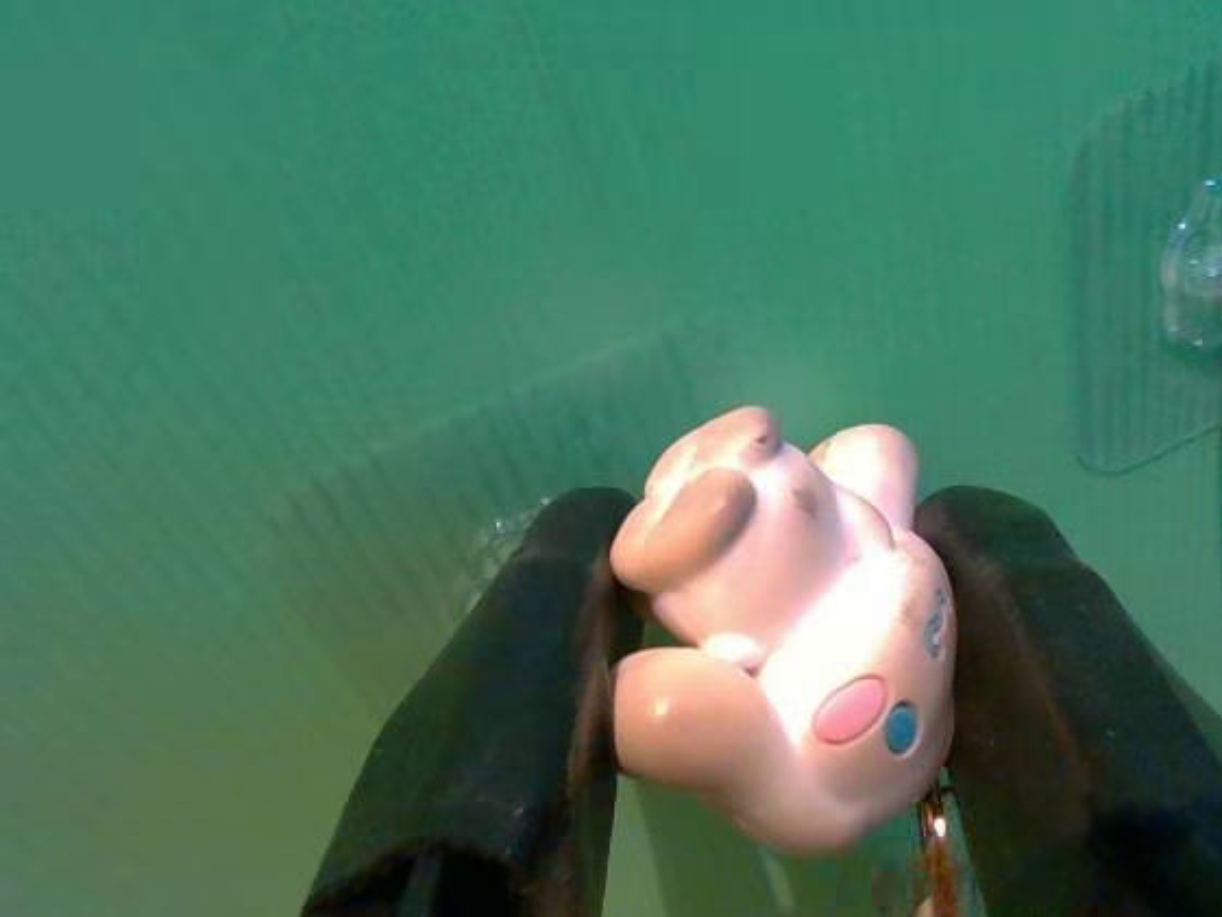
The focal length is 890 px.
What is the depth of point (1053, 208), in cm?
10.7
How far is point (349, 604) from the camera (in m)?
0.109
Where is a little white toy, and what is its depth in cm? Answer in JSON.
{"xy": [800, 715], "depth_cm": 7.4}
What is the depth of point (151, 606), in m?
0.103
